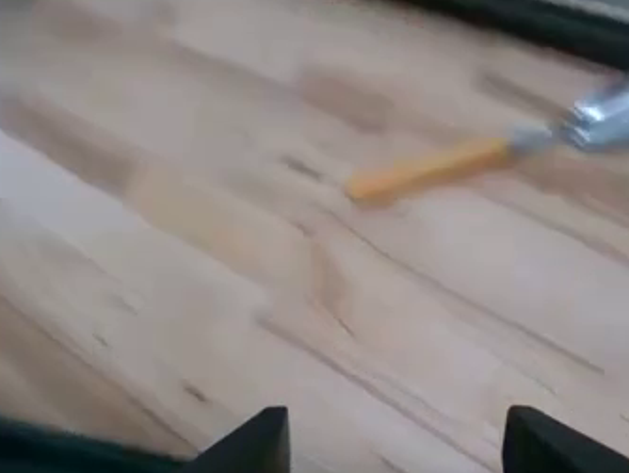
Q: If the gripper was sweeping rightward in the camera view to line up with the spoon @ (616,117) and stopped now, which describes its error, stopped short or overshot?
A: stopped short
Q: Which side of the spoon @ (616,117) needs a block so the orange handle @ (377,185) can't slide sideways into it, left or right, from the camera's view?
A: left
